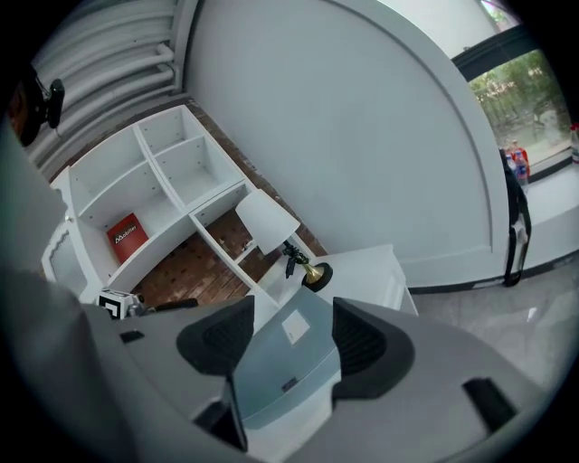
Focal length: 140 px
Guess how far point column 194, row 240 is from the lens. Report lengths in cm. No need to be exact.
67 centimetres.
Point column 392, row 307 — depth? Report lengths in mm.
310 millimetres.
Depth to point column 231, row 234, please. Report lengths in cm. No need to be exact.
78 centimetres.
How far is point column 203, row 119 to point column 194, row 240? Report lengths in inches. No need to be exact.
42 inches.
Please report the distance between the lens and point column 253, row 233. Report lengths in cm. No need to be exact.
40 centimetres.
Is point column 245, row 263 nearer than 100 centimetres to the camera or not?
Yes.
